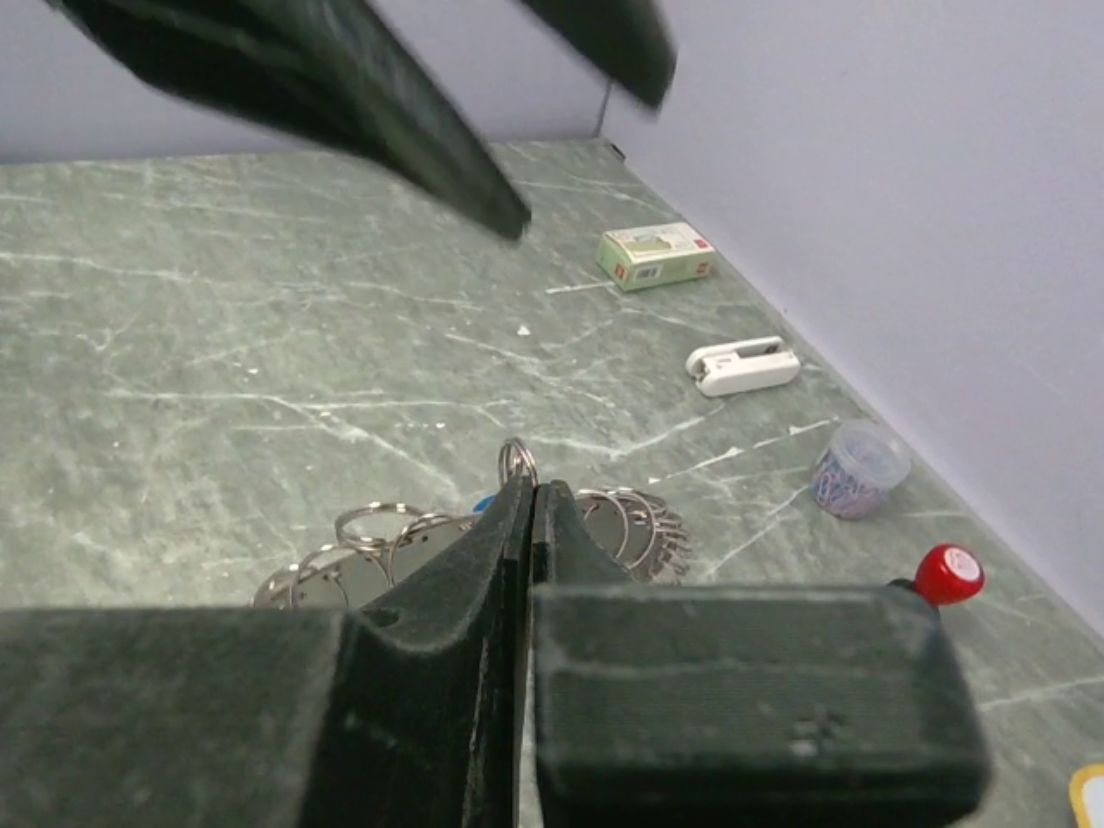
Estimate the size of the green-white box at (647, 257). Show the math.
Real span ≈ 12.1 cm
Endpoints: (599, 264), (714, 248)
Apparent span = sqrt((714 - 599)^2 + (264 - 248)^2) = 116 px
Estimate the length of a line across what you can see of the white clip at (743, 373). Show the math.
Real span ≈ 4.4 cm
Endpoints: (738, 342), (747, 390)
Apparent span = sqrt((747 - 738)^2 + (390 - 342)^2) = 49 px
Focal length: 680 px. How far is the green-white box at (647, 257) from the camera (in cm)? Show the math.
Distance = focal length * real span / apparent span = 680 * 12.1 / 116 = 70.9 cm
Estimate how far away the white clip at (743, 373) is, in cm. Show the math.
Distance = focal length * real span / apparent span = 680 * 4.4 / 49 = 61.1 cm
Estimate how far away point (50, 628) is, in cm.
3.3
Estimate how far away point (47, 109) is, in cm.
60.5
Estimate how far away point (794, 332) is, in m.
0.697
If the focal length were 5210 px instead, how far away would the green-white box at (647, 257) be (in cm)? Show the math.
Distance = focal length * real span / apparent span = 5210 * 12.1 / 116 = 543.5 cm
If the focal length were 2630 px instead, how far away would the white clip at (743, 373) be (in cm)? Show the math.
Distance = focal length * real span / apparent span = 2630 * 4.4 / 49 = 236.2 cm
